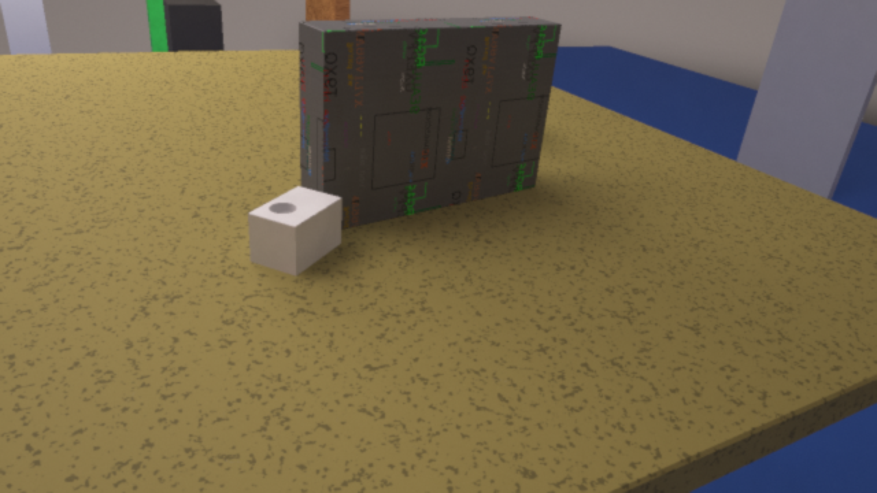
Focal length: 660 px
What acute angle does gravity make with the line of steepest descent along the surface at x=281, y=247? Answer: 0°
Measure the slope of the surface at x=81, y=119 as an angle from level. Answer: 0°
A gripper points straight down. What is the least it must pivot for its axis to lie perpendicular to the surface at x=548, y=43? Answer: 90°
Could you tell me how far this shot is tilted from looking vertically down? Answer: 63°
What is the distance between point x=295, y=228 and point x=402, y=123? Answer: 14 cm
